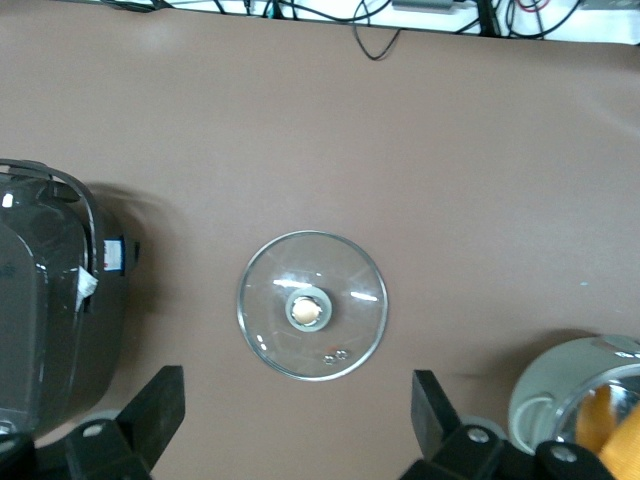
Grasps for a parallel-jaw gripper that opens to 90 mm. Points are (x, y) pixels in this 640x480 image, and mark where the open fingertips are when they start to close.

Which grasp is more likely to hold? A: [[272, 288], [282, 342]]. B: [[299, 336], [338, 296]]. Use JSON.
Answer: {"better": "B", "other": "misses"}

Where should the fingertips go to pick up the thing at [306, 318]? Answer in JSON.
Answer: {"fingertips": [[289, 288], [330, 328]]}

